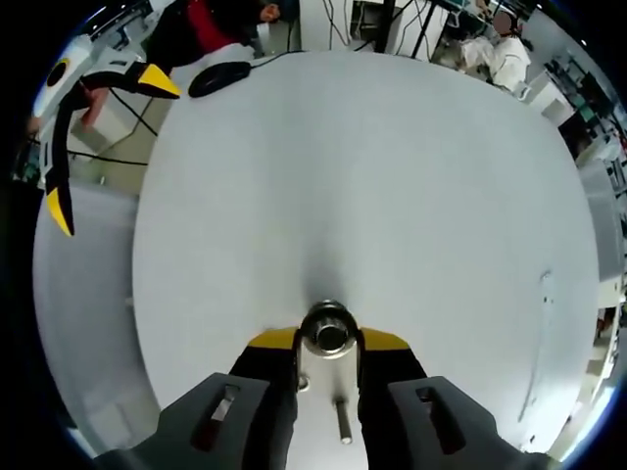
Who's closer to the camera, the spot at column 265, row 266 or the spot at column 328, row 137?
That would be the spot at column 265, row 266.
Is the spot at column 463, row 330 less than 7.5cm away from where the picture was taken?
No.
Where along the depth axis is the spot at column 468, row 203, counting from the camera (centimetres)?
Around 19.6cm.
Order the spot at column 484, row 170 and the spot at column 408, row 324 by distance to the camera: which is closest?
That's the spot at column 408, row 324.
